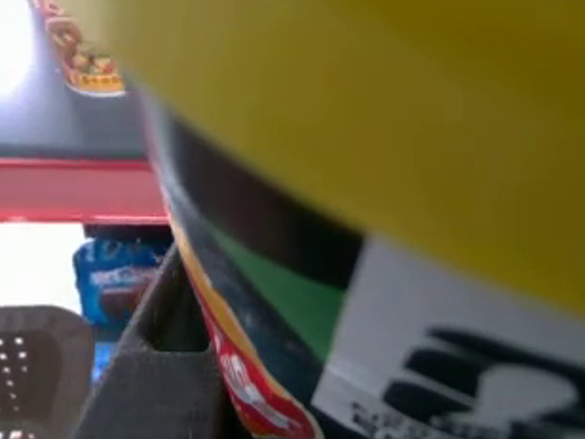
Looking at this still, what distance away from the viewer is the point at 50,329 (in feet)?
1.14

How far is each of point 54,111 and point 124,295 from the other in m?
0.34

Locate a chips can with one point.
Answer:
(513, 95)

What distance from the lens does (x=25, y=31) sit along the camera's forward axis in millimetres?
445

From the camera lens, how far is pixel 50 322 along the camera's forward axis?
1.152 ft

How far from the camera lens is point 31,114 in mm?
391

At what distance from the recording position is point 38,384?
0.36 m

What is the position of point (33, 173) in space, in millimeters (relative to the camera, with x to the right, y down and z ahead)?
(-151, -27, 368)

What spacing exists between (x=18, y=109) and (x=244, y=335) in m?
0.38

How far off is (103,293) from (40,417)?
32.6cm

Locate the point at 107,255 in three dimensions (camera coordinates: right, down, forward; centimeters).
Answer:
(-19.7, 3.8, 67.5)

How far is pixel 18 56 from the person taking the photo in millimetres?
430

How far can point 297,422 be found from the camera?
0.214ft

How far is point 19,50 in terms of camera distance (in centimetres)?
43.4
